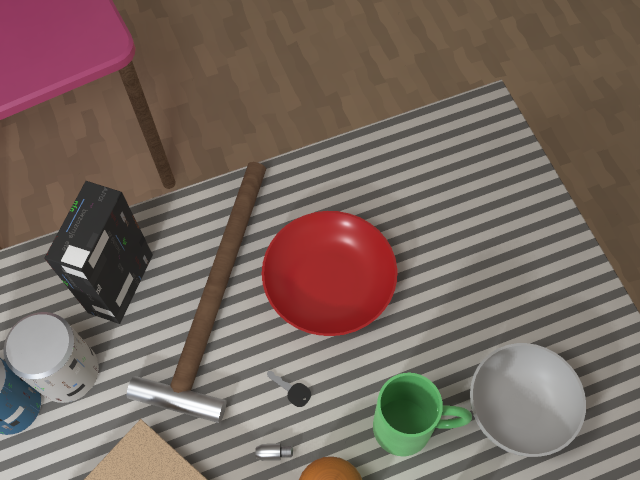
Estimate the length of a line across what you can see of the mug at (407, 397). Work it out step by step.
True size: about 7.0 cm
Opposite edges: (395, 376), (429, 437)
Size in pixels = sqrt((429 - 395)^2 + (437 - 376)^2) = 70 px
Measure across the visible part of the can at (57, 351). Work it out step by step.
True size: about 7.0 cm
Opposite edges: (27, 382), (76, 333)
Size in pixels = sqrt((76 - 27)^2 + (382 - 333)^2) = 69 px
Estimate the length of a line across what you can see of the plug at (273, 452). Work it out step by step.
True size: about 4.0 cm
Opposite edges: (256, 452), (292, 452)
Size in pixels = 292 - 256 = 36 px
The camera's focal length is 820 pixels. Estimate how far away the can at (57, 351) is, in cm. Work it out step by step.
Depth = focal length * true size / size in pixels = 820 * 7.0 / 69 = 83.2 cm
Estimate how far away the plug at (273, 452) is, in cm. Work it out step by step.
Depth = focal length * true size / size in pixels = 820 * 4.0 / 36 = 91.1 cm
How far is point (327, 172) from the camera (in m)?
1.067
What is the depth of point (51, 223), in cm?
173.7
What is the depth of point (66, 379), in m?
0.880
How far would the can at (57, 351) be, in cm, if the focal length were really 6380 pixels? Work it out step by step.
Depth = focal length * true size / size in pixels = 6380 * 7.0 / 69 = 647.2 cm
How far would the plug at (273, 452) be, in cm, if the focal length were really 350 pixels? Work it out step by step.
Depth = focal length * true size / size in pixels = 350 * 4.0 / 36 = 38.9 cm
